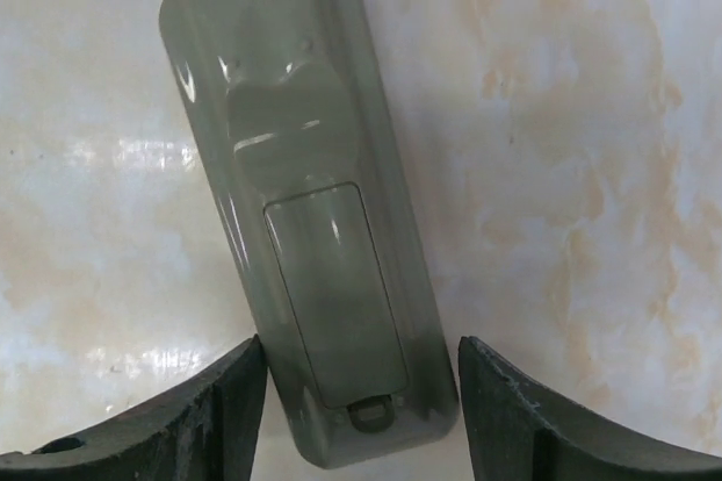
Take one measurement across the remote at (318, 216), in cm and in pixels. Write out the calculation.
Real span ~ 4.6 cm
Edges: (228, 239), (407, 194)
Apparent span = sqrt((407 - 228)**2 + (239 - 194)**2) = 185 px
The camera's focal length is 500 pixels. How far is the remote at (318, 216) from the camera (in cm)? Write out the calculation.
Distance from the camera = focal length * real span / apparent span = 500 * 4.6 / 185 = 12.4 cm
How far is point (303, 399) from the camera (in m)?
0.13
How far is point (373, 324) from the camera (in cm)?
12.6
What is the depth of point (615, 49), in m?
0.14
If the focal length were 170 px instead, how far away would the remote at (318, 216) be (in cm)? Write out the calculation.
Distance from the camera = focal length * real span / apparent span = 170 * 4.6 / 185 = 4.2 cm
